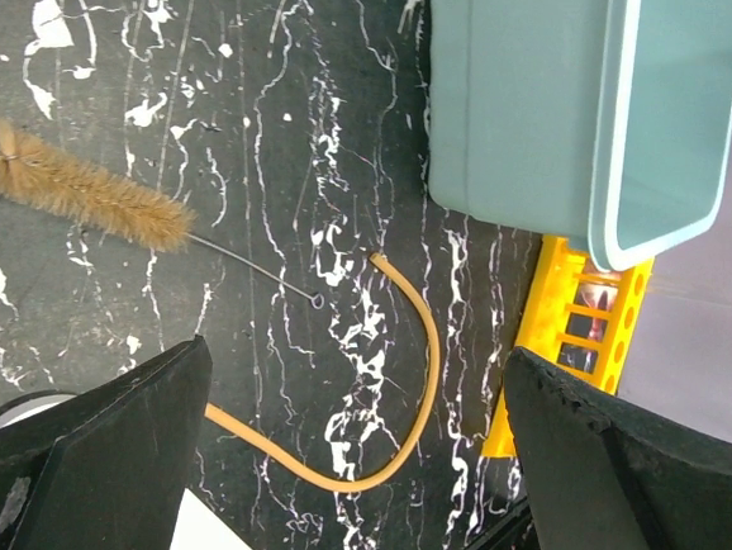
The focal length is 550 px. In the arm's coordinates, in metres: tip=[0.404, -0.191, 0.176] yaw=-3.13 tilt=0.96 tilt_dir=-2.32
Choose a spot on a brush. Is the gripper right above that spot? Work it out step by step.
Brush: at (18, 167)
Where the gripper would land: (121, 263)
Gap right in the picture ≈ -0.038 m
Gap up in the picture ≈ 0.045 m
Picture right, in the arm's axes = (cos(yaw), sin(yaw)) = (cos(-3.13), sin(-3.13)) = (-1.000, -0.012)
Picture up, in the arm's axes = (-sin(yaw), cos(yaw)) = (0.012, -1.000)
Move = gap right × picture right + gap up × picture up = -0.038 × (-1.000, -0.012) + 0.045 × (0.012, -1.000) = (0.039, -0.045) m
Goal = tip + move = (0.404, -0.191) + (0.039, -0.045) = (0.443, -0.236) m
Length of the move = √(0.039² + (-0.045)²) = 0.060 m
Lined up (within 0.02 m)? 0.060 ≥ 0.02, so no
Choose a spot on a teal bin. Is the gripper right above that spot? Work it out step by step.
Teal bin: at (585, 62)
Where the gripper would land: (121, 263)
Gap right in the picture ≈ 0.195 m
Gap up in the picture ≈ 0.097 m
Picture right, in the arm's axes = (cos(yaw), sin(yaw)) = (cos(-3.13), sin(-3.13)) = (-1.000, -0.012)
Picture up, in the arm's axes = (-sin(yaw), cos(yaw)) = (0.012, -1.000)
Move = gap right × picture right + gap up × picture up = 0.195 × (-1.000, -0.012) + 0.097 × (0.012, -1.000) = (-0.194, -0.099) m
Goal = tip + move = (0.404, -0.191) + (-0.194, -0.099) = (0.210, -0.290) m
Length of the move = √((-0.194)² + (-0.099)²) = 0.218 m
Lined up (within 0.02 m)? 0.218 ≥ 0.02, so no
